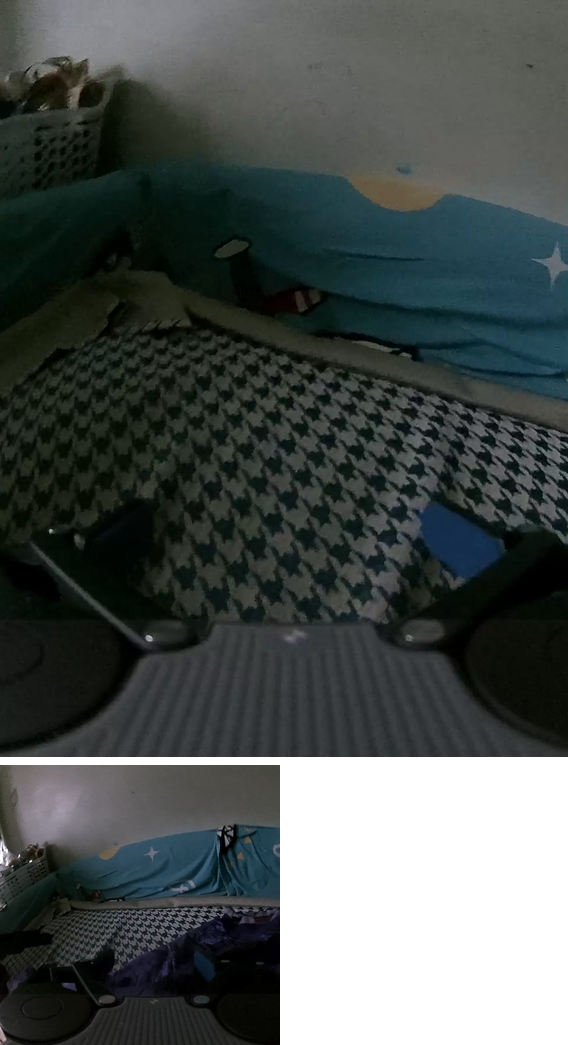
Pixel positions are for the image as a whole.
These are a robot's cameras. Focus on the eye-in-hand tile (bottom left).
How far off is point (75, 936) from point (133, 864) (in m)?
0.266

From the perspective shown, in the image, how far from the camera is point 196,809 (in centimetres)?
37.3

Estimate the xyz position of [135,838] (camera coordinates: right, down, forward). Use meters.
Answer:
(-0.018, -0.223, 0.512)

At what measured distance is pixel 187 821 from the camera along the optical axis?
1.321ft

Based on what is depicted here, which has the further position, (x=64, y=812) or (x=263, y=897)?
(x=64, y=812)

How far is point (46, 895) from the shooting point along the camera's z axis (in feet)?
2.045

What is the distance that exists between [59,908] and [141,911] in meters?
0.391

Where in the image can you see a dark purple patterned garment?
[228, 948]

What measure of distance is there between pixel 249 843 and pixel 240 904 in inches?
5.55

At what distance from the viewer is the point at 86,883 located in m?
0.586

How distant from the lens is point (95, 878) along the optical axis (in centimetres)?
55.8

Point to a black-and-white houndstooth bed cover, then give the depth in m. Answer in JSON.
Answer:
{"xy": [113, 933], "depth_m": 0.375}

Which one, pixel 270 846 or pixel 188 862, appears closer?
pixel 270 846

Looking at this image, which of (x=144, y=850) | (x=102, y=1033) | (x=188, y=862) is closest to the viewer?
(x=102, y=1033)

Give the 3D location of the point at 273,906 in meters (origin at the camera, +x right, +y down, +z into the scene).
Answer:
(0.288, -0.002, 0.262)

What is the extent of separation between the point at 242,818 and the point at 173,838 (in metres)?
0.202

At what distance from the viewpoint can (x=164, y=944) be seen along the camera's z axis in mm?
298

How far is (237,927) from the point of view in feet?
0.775

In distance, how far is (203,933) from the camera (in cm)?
25.5
